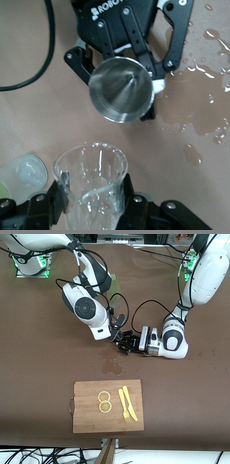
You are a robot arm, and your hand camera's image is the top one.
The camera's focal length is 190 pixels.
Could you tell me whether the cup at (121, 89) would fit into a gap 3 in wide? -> yes
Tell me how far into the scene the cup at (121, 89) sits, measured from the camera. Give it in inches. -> 6.5 in, roughly.
